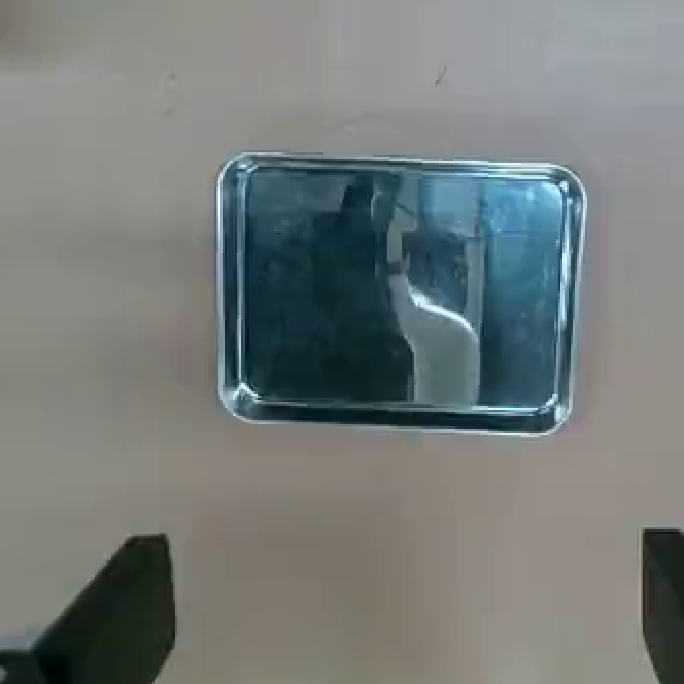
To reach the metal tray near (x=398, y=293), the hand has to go left.
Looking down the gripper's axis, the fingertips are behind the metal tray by 44 cm.
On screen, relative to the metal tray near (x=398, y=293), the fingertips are lower.
